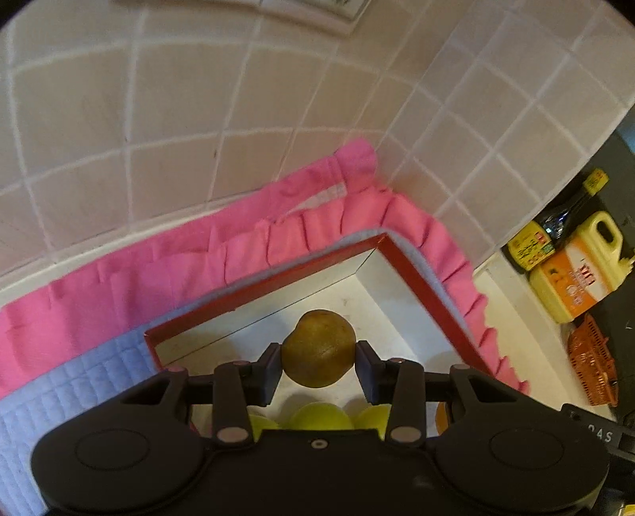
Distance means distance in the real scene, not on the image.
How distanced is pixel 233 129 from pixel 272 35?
80mm

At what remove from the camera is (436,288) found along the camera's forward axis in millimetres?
308

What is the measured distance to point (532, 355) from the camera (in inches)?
17.07

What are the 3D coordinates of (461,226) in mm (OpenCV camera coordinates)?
(163, -55, 308)

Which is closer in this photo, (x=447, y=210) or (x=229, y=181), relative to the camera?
(x=229, y=181)

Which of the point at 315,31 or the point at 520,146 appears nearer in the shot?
the point at 315,31

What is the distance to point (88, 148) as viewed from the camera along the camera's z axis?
127mm

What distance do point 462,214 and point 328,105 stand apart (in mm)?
187

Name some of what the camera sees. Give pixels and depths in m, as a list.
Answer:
- shared red-rimmed box (420, 278): 0.256 m

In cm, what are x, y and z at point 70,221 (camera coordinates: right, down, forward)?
(-18.0, -3.9, 15.4)

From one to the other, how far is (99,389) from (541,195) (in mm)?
416

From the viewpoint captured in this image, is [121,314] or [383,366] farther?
[121,314]

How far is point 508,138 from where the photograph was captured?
0.758 ft

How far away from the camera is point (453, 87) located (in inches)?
9.85

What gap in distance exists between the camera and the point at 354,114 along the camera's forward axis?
26.9 cm

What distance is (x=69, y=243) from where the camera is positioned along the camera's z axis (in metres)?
0.166

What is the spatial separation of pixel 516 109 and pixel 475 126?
0.053 metres

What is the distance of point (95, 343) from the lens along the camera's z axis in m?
0.166
